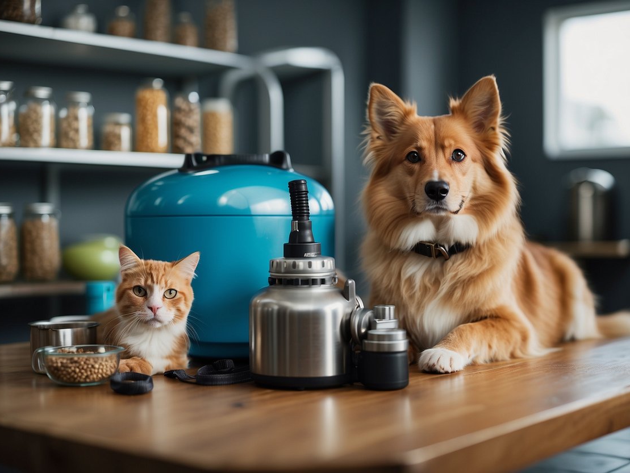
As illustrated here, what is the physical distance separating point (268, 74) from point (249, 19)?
722mm

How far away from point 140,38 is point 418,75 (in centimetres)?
201

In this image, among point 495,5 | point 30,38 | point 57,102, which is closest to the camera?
point 30,38

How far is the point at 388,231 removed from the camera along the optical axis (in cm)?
139

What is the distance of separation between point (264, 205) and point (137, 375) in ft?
1.14

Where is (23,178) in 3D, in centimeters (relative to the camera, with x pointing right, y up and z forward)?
(-122, 24, 289)

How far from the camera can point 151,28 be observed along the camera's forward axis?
118 inches

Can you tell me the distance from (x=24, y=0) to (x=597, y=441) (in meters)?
2.41

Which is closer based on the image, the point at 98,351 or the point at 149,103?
the point at 98,351

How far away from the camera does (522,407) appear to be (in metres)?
0.82

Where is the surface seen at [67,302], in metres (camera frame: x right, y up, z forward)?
(-1.07, -0.29, 3.00)

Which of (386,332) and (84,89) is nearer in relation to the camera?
(386,332)

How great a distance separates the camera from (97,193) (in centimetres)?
312

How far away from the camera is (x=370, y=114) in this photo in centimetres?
143

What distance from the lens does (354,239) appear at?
4.24 m

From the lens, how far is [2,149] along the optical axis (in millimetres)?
2423

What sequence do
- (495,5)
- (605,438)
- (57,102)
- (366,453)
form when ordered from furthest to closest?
(495,5) > (57,102) > (605,438) > (366,453)

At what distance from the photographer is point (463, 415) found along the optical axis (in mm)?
779

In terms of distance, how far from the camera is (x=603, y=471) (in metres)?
1.42

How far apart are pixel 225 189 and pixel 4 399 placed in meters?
0.47

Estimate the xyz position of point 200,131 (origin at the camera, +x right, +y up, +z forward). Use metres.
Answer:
(-0.50, 0.46, 3.02)

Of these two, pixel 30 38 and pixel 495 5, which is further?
pixel 495 5

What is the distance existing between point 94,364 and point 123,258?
0.65 ft
